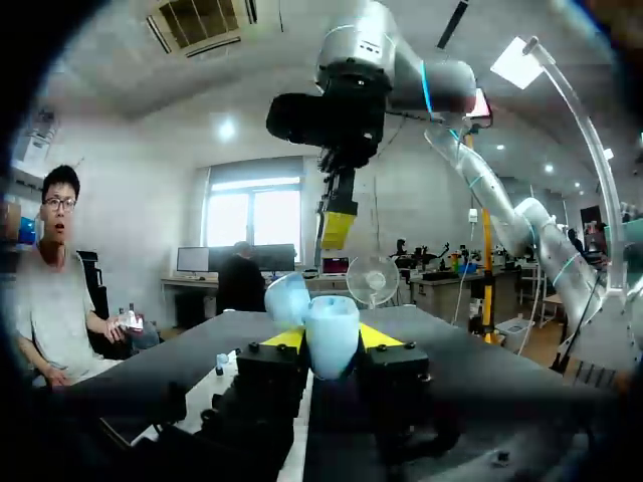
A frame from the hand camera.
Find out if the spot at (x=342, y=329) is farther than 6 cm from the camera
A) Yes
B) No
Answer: A) Yes
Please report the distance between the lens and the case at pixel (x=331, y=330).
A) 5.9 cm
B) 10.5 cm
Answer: B) 10.5 cm
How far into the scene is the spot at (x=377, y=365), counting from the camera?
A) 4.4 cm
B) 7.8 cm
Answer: B) 7.8 cm
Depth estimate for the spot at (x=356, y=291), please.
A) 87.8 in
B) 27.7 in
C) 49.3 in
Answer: C) 49.3 in
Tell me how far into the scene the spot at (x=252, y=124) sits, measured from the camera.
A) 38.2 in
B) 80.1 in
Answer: B) 80.1 in
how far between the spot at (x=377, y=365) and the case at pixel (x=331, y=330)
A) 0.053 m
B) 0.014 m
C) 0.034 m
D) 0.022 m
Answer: C) 0.034 m
